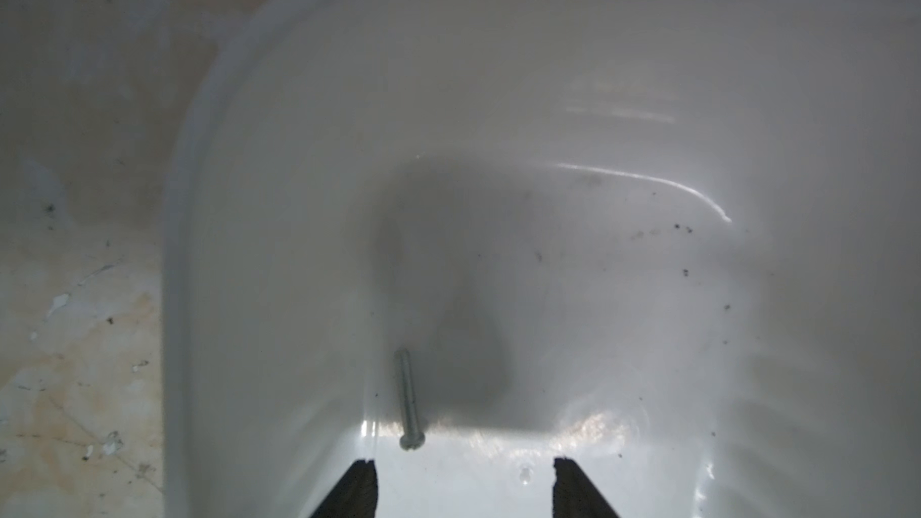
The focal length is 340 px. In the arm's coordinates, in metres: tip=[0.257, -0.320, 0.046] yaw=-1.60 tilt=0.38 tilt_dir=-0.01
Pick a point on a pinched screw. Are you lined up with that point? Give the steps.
Pinched screw: at (412, 438)
Spot straight below the gripper: (472, 418)
Error right in the image ≈ -0.023 m
Error up in the image ≈ -0.008 m
Image right, in the arm's axes = (cos(yaw), sin(yaw)) = (cos(-1.60), sin(-1.60)) = (-0.029, -1.000)
Image up, in the arm's axes = (-sin(yaw), cos(yaw)) = (1.000, -0.029)
Move = error right × image right + error up × image up = -0.023 × (-0.029, -1.000) + (-0.008) × (1.000, -0.029) = (-0.007, 0.023) m
Target = tip + move = (0.257, -0.320) + (-0.007, 0.023) = (0.250, -0.297) m
Length of the move = √((-0.007)² + 0.023²) = 0.024 m
Lined up (within 0.02 m)? 0.024 ≥ 0.02, so no
